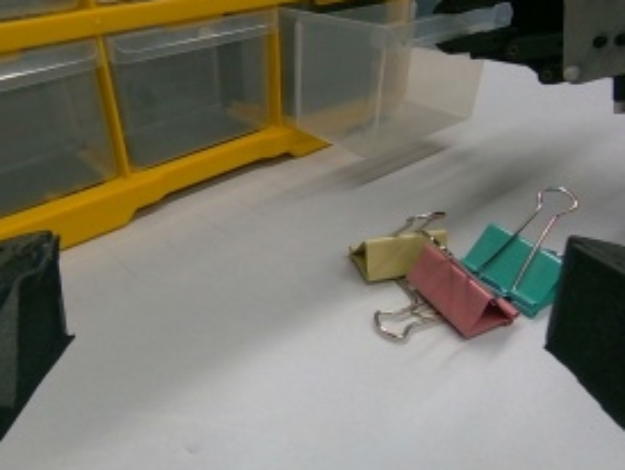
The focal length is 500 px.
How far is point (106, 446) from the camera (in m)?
0.17
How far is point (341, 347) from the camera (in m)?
0.21
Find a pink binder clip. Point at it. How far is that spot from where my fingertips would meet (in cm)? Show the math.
Where the fingertips would meet: at (300, 254), depth ≈ 11.2 cm
Pink binder clip: at (475, 311), depth ≈ 20.2 cm
Forward = object depth − fingertip depth = 20.2 − 11.2 = 9.0 cm
Right of the fingertips ≈ 8.1 cm
Down from the fingertips ≈ 2.9 cm
Total distance = √(forward² + right² + down²) = √(9.0² + 8.1² + 2.9²) = 12.5 cm
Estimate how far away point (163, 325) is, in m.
0.22
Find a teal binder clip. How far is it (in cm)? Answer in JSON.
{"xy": [509, 261], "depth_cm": 22.8}
